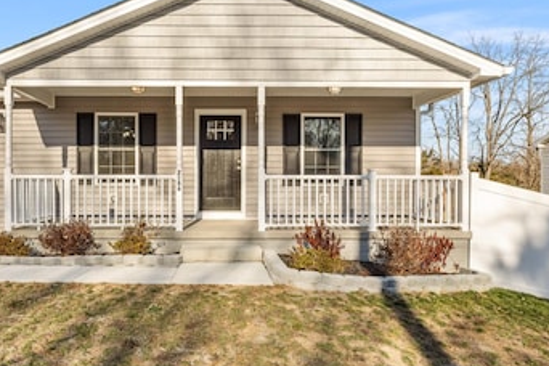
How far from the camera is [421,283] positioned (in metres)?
6.22

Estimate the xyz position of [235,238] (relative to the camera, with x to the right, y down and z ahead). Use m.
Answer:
(-0.67, 0.86, 7.21)

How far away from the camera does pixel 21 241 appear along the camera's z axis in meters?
6.36

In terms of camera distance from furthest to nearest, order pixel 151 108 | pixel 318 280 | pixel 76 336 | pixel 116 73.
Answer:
pixel 151 108, pixel 116 73, pixel 318 280, pixel 76 336

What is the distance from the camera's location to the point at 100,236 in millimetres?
6879

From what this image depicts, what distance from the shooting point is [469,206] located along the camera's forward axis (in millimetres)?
7660

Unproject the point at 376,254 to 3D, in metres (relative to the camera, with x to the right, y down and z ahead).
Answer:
(1.46, 1.07, 7.36)

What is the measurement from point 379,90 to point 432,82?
0.92 metres

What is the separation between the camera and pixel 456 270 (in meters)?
7.29

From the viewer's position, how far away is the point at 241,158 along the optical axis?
913cm

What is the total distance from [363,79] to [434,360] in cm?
474

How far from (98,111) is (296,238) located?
4769mm

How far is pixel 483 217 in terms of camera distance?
7.54 metres

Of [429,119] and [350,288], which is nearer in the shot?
[350,288]

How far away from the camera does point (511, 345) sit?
16.6 ft

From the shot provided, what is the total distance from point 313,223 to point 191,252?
6.47 feet

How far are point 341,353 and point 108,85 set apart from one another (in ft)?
17.6

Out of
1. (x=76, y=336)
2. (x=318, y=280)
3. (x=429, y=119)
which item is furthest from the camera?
(x=429, y=119)

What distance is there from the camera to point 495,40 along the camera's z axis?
3220 centimetres

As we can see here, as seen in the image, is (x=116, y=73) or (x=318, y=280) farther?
(x=116, y=73)

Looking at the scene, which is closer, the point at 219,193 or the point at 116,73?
the point at 116,73

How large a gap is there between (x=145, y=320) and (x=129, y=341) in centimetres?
47

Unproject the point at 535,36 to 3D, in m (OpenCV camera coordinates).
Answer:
(15.45, -9.06, 30.91)
